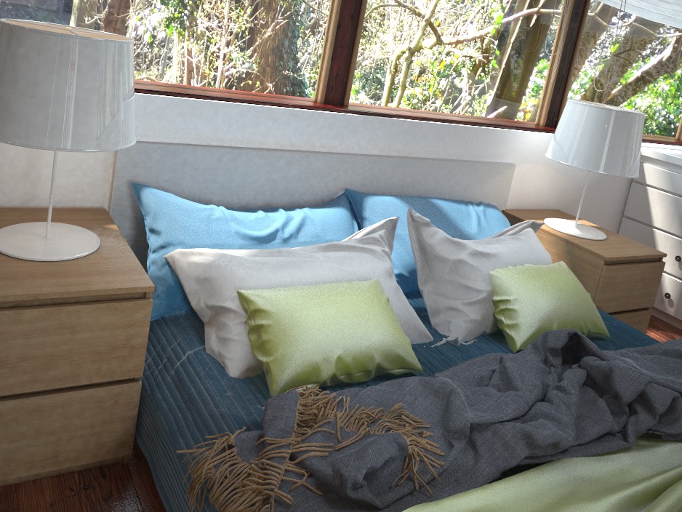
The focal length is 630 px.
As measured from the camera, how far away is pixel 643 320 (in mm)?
2959

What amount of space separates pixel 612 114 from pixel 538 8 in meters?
0.71

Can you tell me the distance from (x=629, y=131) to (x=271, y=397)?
6.35 feet

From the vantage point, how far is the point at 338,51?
249cm

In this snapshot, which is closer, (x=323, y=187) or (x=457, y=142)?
(x=323, y=187)

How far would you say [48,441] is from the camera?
165cm

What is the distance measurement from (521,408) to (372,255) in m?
0.71

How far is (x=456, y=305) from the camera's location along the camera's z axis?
87.2 inches

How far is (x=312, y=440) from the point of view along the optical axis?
1.45 meters

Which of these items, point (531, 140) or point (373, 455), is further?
point (531, 140)

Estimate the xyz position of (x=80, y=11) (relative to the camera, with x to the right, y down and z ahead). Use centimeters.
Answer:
(-85, -79, 195)

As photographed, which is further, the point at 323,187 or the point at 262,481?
the point at 323,187

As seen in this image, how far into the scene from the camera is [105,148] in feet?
5.14

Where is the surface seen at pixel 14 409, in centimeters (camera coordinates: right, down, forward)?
(-77, 35, 157)

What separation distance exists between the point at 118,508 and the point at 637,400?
1307mm

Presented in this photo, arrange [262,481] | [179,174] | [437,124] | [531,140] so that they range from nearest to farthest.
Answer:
[262,481] < [179,174] < [437,124] < [531,140]

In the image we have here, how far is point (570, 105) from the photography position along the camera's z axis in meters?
2.78

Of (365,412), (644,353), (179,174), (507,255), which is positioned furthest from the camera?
(507,255)

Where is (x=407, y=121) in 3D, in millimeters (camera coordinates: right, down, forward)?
(284, -566, 2652)

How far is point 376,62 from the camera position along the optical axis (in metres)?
2.62

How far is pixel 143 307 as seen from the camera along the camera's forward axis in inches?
64.6

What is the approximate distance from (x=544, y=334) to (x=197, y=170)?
124 centimetres

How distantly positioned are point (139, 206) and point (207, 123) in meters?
0.39
